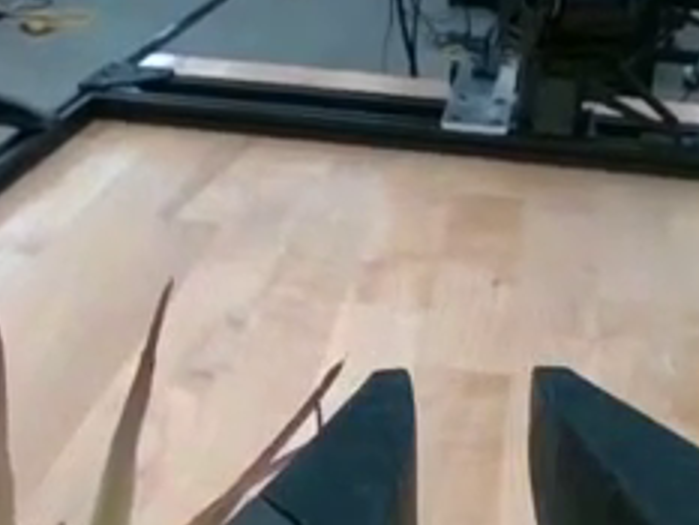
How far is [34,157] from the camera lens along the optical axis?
2.323 feet

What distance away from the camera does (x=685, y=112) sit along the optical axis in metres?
0.84

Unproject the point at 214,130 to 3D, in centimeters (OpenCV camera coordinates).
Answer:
(-10.8, -10.7, 78.3)

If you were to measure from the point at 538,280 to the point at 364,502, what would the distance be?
0.51 metres

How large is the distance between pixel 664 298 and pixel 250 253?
0.24m

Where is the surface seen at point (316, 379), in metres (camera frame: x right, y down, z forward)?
(-0.016, 0.056, 0.473)

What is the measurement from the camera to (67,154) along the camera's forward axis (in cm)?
71.5

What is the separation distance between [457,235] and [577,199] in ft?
0.36

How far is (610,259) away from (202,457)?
0.30 m

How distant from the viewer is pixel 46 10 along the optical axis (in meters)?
3.57

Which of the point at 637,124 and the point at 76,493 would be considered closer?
the point at 76,493

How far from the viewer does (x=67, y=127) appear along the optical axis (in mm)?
764

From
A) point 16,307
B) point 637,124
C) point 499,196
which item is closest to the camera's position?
point 16,307

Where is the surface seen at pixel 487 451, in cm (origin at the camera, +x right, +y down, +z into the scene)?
(6.1, 8.3, 42.9)

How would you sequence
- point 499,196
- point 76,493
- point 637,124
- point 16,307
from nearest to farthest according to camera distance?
point 76,493 < point 16,307 < point 499,196 < point 637,124

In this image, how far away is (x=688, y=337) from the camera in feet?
1.71

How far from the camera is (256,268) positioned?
0.57m

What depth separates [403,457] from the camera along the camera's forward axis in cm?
8.3

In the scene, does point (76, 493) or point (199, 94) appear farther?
point (199, 94)

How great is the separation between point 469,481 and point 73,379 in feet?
0.62

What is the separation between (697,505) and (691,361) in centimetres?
45.6

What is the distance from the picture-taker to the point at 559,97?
0.72 meters
